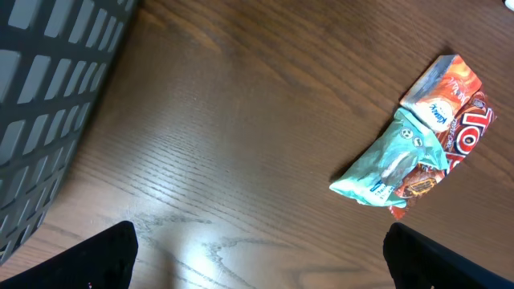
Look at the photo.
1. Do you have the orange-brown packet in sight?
Yes.
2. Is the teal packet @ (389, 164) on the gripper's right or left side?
right
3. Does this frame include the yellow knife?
No.
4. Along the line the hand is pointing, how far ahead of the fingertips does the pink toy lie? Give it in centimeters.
Not in frame.
